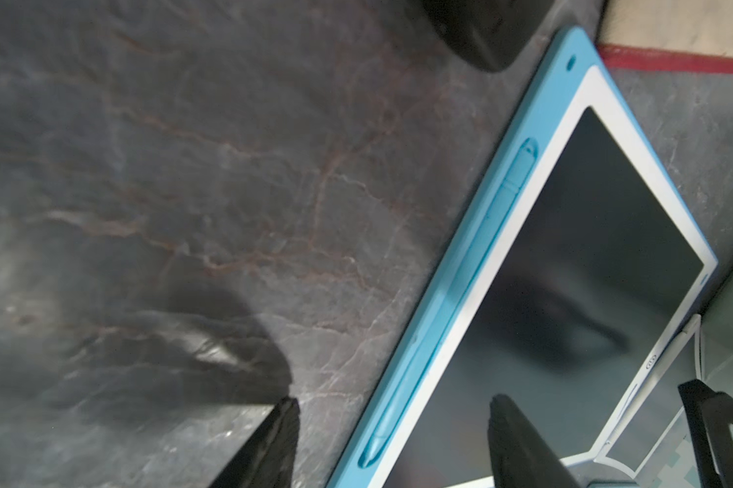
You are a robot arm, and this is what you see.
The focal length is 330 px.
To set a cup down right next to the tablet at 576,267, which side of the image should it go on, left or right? right
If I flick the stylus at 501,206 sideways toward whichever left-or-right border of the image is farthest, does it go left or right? left
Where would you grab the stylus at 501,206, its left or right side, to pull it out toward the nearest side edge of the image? right
